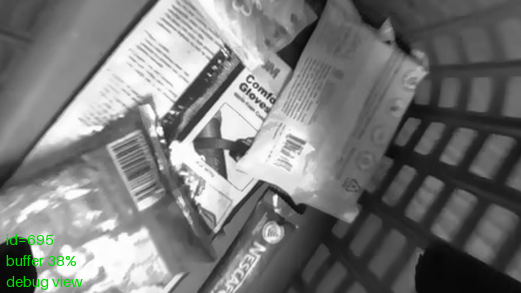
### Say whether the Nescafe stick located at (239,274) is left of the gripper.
No

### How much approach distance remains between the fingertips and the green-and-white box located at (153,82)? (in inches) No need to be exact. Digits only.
7

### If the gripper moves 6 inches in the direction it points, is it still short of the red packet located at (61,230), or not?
No

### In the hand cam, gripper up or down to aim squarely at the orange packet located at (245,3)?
up

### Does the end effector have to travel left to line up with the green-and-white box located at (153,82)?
Yes

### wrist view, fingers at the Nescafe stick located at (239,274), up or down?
down

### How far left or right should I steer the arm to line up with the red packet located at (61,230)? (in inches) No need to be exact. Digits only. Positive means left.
+4

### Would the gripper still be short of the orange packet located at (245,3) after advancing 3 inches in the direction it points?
Yes

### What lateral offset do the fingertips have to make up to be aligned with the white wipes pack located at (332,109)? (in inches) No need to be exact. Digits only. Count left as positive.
-3

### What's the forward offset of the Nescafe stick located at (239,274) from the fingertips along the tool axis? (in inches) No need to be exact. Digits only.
5

